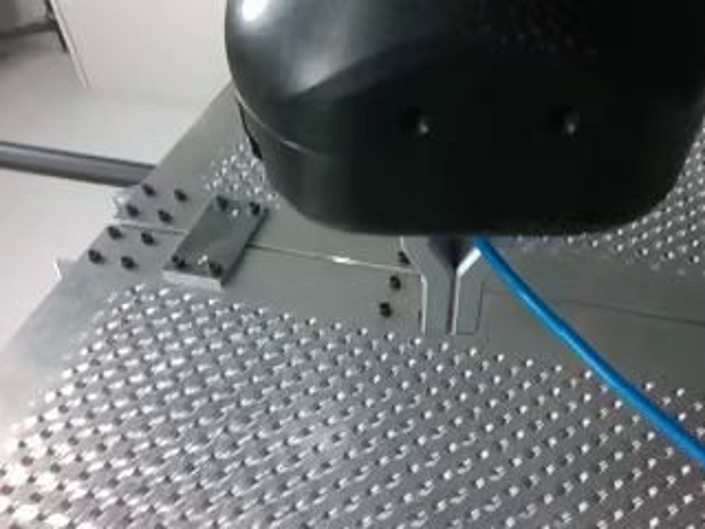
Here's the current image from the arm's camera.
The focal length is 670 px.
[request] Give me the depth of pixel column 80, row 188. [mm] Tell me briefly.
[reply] Roughly 1821 millimetres.
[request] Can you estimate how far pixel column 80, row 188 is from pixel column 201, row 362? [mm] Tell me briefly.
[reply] Looks like 1501 millimetres.
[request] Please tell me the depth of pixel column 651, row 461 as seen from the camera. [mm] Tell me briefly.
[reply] Looks like 398 millimetres.
